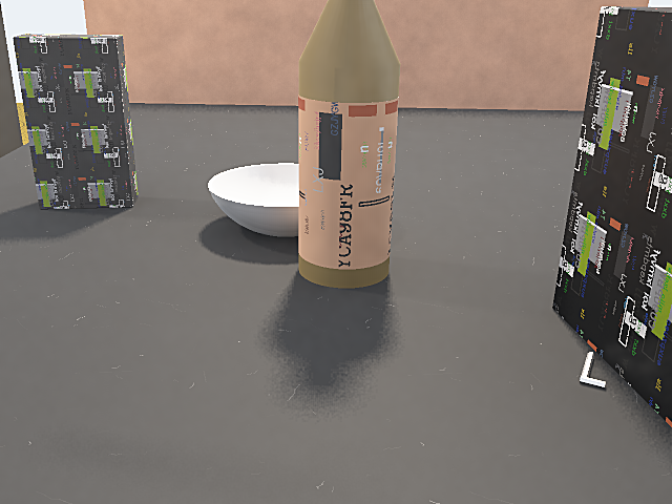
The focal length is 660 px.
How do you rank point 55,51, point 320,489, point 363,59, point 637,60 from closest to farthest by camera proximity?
point 320,489 < point 637,60 < point 363,59 < point 55,51

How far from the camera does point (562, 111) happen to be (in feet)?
3.881

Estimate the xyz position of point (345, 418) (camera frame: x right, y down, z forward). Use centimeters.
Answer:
(0.5, 8.5, 33.6)

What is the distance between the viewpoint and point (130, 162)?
632mm

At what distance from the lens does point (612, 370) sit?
1.260 feet

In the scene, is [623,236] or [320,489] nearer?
[320,489]

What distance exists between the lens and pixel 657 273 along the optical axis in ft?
1.115

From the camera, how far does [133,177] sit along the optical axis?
0.647 meters

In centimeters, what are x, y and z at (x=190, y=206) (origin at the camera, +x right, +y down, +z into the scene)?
(-14.2, -4.5, 64.5)

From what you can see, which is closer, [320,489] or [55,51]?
[320,489]

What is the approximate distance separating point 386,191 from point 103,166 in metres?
0.298

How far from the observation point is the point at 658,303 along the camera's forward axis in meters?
0.340

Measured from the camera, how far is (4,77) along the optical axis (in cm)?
198.1

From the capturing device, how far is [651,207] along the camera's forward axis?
1.124 ft

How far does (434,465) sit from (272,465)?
0.074 m

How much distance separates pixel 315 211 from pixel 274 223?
0.264 ft

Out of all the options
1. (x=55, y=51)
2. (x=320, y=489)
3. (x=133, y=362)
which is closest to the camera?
(x=320, y=489)

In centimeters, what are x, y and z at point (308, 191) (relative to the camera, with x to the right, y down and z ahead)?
(-2.0, -4.2, 46.5)

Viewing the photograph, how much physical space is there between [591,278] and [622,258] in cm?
3.5

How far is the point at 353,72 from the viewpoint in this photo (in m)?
0.422

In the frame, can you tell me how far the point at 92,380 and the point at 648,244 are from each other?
0.307 m
